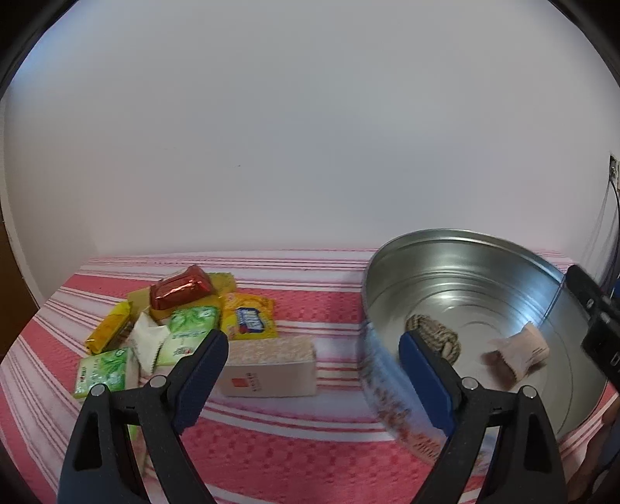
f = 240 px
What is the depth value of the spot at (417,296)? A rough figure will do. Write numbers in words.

ten inches

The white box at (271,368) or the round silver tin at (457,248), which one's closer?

the white box

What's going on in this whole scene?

A table covered with a red, pink and white striped cloth stands in front of a plain pale wall. Small packets in green, yellow and red are gathered on the left with a pale box, and a round metal container on the right holds a couple of small items. Dark gripper parts come into view from the bottom and right.

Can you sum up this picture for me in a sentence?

A black gripper reaches over a table with a striped red and white cloth, where small colourful packets lie beside a round metal container.

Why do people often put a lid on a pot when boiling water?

A lid keeps the heat in, so the water boils sooner.

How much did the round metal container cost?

I can't tell its price.

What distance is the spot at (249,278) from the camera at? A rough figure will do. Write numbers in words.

thirteen inches

